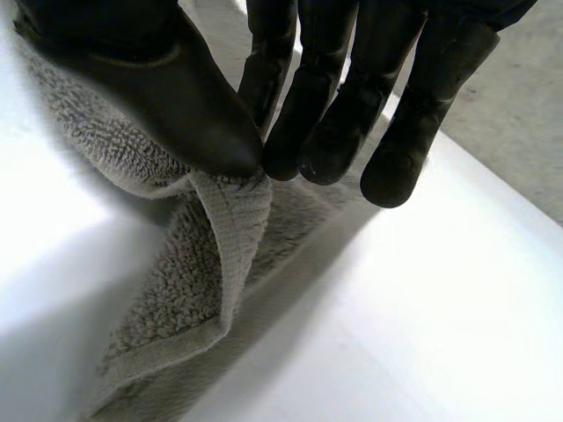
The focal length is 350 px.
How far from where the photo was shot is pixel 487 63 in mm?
545

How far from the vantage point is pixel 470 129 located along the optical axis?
1.917 feet

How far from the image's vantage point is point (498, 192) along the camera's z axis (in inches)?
19.96

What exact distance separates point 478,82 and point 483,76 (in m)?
0.010

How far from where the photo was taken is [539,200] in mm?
555

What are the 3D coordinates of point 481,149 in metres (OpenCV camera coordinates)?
(0.344, -0.099, 0.583)

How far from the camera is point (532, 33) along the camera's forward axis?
19.91 inches

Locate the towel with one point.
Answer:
(224,229)

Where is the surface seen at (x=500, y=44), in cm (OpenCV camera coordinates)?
(34.4, -25.3, 53.0)

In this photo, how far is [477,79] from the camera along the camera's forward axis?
559 mm

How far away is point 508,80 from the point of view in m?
0.536

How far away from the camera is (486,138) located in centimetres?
57.4
